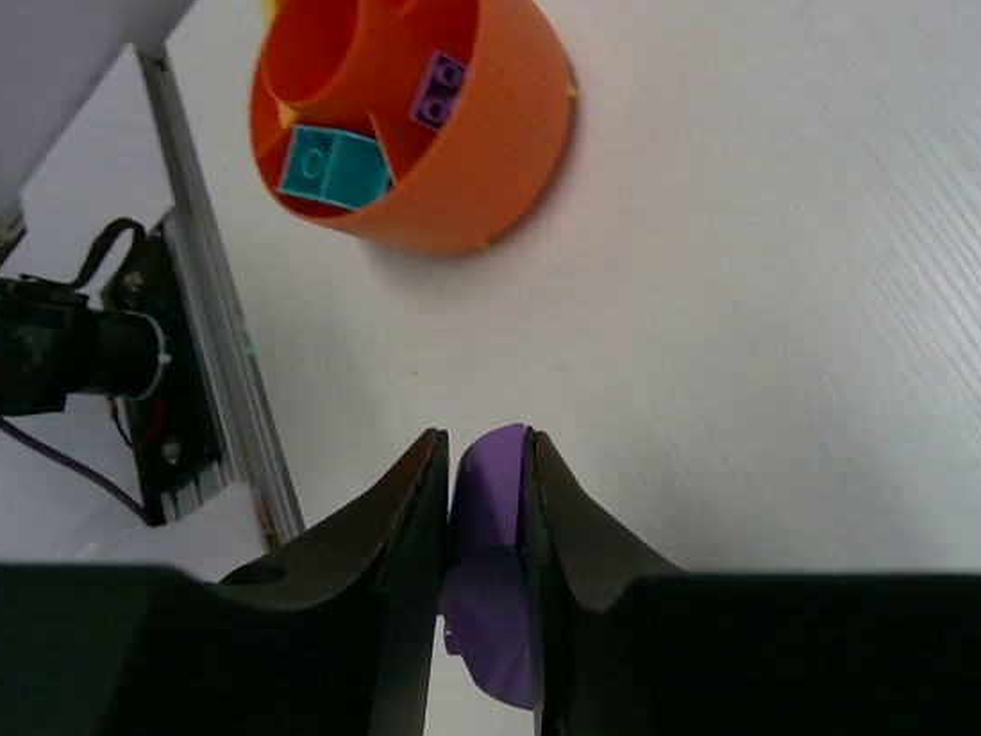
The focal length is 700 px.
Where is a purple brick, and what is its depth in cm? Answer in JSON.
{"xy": [444, 75], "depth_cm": 30.6}
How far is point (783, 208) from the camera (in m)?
0.299
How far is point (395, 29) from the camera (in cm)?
29.5
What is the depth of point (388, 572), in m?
0.078
